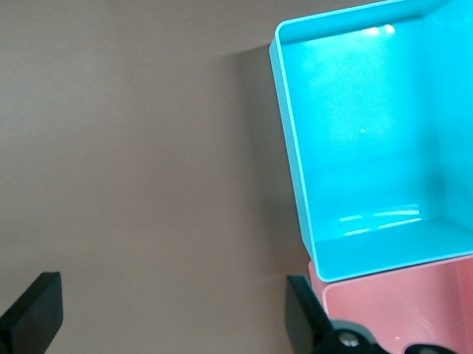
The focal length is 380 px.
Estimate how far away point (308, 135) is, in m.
0.55
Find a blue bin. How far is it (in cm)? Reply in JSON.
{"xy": [384, 91], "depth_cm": 54.5}
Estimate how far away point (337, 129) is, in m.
0.55
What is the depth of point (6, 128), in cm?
54.8
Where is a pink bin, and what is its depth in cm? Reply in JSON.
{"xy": [454, 303], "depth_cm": 57.6}
